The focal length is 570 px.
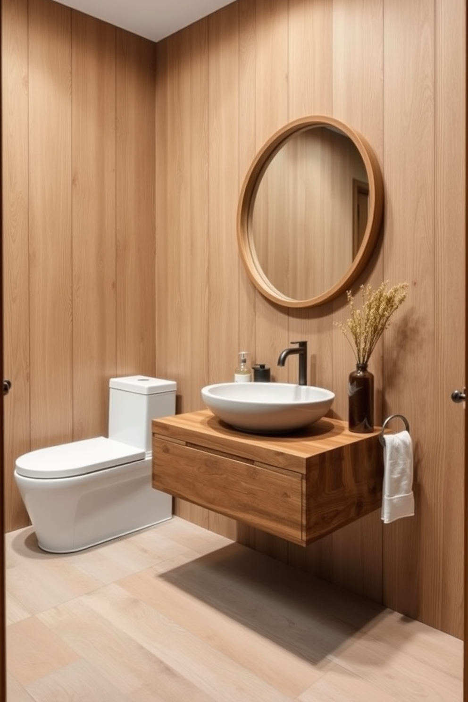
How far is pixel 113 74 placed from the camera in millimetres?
2918

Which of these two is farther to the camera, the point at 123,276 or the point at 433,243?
the point at 123,276

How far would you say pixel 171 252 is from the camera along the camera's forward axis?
3.03m

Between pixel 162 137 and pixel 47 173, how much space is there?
2.21 ft

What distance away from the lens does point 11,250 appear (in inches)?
103

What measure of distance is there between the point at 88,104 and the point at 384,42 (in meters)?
1.48

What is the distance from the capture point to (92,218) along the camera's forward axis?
9.48ft

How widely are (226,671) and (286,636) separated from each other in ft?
0.92

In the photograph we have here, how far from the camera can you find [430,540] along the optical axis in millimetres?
2021

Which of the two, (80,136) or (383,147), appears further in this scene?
(80,136)

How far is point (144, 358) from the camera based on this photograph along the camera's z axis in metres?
3.14

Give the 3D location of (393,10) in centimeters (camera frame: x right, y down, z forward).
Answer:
(57, -122, 204)

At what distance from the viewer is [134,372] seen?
3.11 metres

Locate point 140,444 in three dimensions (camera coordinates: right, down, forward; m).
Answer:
(-0.47, 0.46, 2.84)

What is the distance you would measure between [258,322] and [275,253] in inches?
12.6

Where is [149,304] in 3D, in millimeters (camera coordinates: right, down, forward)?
(-464, -257, 3139)

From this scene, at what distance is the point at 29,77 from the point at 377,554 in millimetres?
2553

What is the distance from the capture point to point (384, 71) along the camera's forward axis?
2.08 m

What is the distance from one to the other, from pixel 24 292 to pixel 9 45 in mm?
1096

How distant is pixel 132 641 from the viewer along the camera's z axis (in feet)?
6.32

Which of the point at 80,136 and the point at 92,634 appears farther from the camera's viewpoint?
the point at 80,136
